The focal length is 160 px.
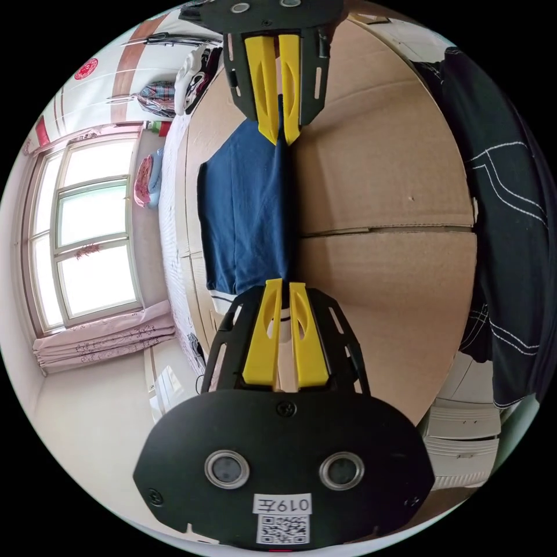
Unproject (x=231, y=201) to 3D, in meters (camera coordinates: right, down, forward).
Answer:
(-0.088, -0.143, 0.260)

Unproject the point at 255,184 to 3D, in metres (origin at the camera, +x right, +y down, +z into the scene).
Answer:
(-0.037, -0.137, 0.206)

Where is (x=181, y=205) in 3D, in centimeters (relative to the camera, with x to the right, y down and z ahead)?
(-48.5, -37.2, 65.3)

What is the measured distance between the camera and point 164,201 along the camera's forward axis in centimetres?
128.3

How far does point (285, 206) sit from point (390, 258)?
4.96 inches

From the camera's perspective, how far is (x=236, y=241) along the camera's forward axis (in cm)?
26.3

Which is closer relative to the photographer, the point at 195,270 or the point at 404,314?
the point at 404,314

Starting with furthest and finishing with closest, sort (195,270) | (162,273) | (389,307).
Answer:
(162,273) → (195,270) → (389,307)

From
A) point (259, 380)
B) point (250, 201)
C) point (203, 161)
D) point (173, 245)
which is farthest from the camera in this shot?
point (173, 245)

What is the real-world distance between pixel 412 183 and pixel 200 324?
0.877 m

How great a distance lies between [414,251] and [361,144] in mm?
121

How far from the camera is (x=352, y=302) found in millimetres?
174

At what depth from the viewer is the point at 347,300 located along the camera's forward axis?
17.7cm

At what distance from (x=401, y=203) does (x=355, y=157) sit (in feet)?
0.221

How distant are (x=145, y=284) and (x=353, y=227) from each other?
276.5 centimetres

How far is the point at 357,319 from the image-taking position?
0.173 meters

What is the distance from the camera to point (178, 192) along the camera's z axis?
0.682 metres

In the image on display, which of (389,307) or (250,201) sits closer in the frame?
(389,307)

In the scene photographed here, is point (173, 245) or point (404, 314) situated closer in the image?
point (404, 314)

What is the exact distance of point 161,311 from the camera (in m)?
2.029

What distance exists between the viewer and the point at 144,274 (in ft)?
6.299

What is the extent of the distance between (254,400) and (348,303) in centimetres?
15.6

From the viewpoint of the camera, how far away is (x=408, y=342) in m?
0.132
